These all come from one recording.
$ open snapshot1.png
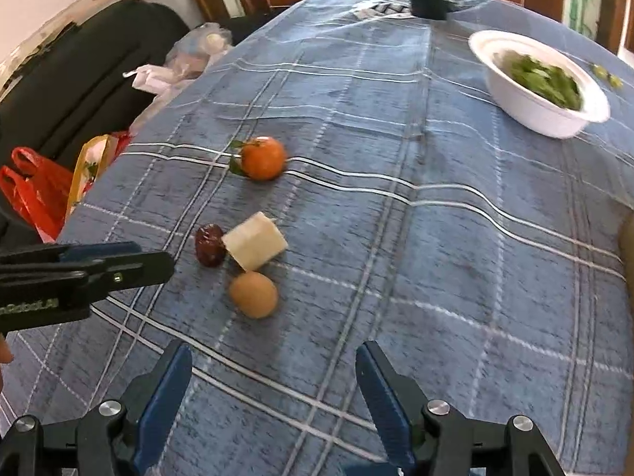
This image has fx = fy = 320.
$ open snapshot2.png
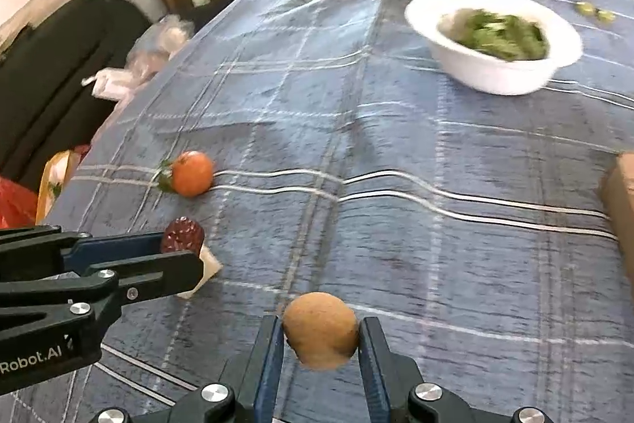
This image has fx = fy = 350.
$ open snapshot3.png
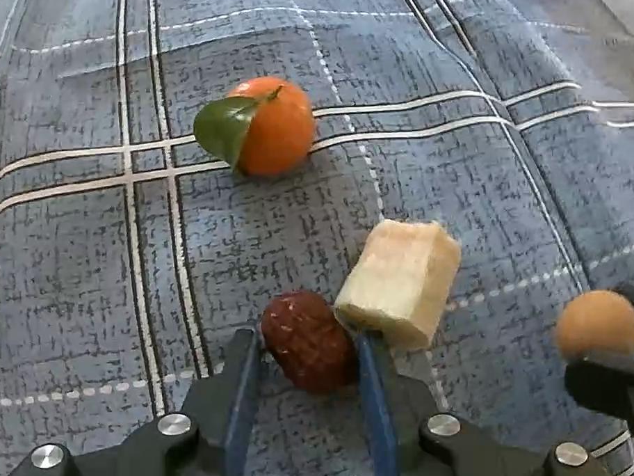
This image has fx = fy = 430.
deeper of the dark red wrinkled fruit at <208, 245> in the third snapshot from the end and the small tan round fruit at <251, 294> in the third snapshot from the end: the dark red wrinkled fruit
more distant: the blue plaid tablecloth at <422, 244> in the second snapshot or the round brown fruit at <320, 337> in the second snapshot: the blue plaid tablecloth
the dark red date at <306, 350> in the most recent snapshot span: 3 centimetres
